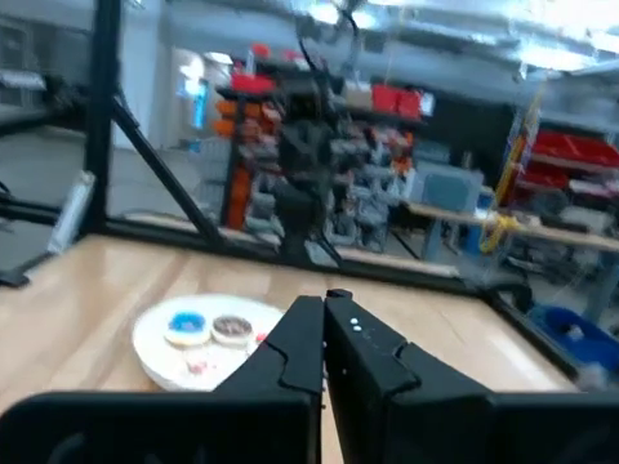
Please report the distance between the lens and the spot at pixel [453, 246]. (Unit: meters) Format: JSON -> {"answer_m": 3.72}
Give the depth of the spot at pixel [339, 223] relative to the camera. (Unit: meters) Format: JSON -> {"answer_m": 2.19}
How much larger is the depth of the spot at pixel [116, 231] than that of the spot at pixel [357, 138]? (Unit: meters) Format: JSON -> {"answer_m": 0.11}
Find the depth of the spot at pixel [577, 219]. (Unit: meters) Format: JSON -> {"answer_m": 2.45}
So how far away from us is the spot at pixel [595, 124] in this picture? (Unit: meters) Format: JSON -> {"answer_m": 3.88}
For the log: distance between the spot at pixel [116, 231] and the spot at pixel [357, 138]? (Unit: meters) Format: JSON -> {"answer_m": 0.43}
